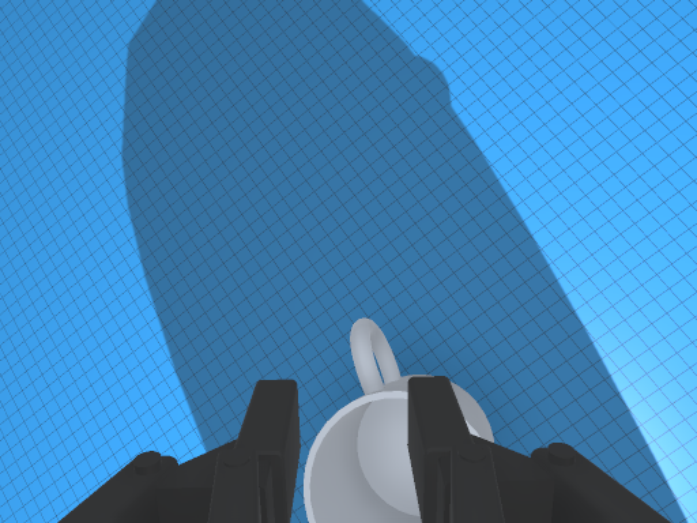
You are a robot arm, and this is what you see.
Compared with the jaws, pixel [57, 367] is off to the left.
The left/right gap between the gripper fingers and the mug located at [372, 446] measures 14 mm right.
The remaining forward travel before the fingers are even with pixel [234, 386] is 214 mm.
